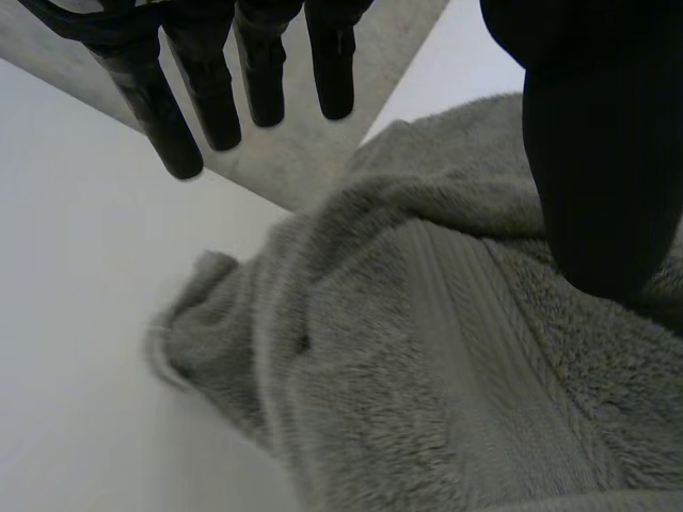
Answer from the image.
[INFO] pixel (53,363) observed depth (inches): 14.3
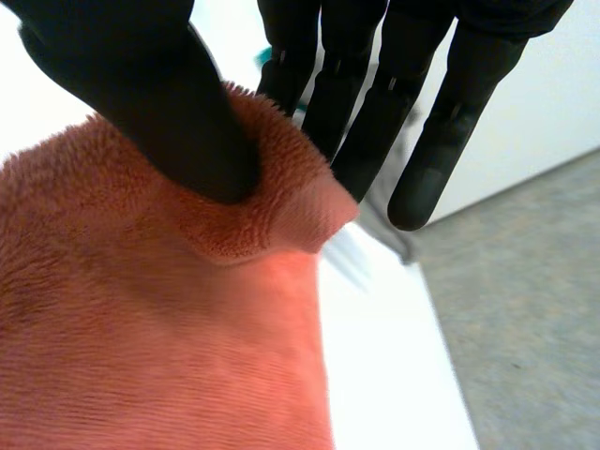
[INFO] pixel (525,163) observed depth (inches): 30.6
